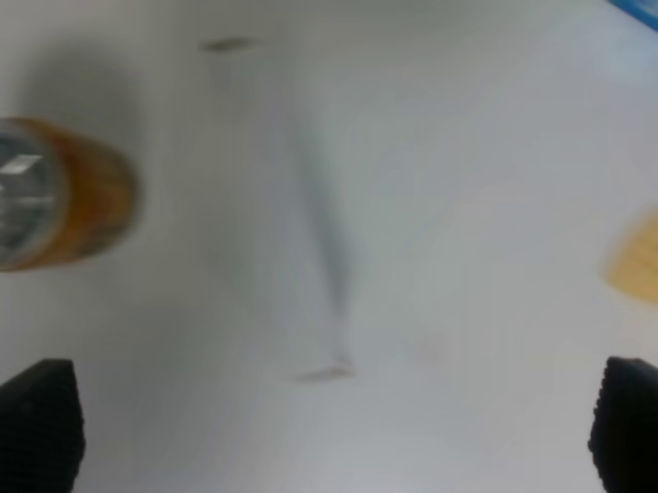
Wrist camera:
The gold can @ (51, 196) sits 25.3 cm from the camera.
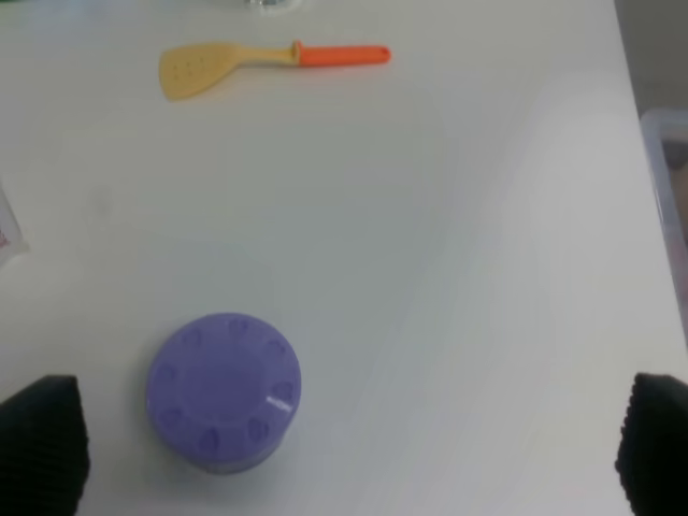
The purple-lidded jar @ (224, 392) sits 32.4 cm from the camera.
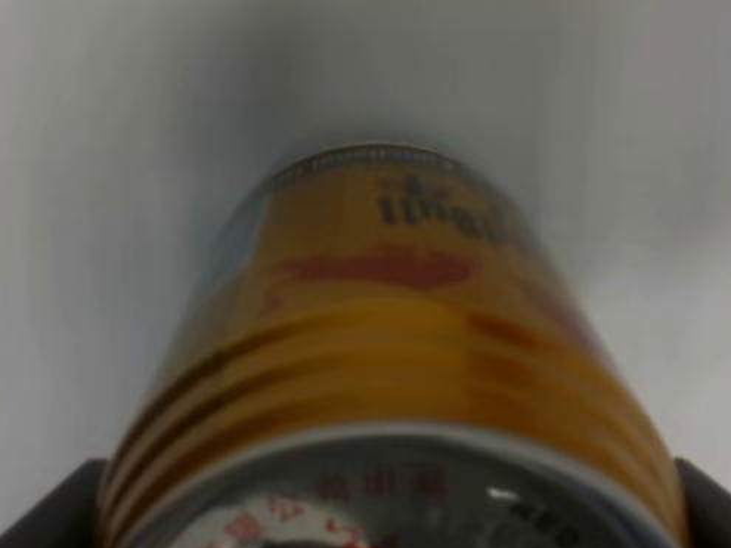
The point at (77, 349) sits 16.9 cm from the camera.
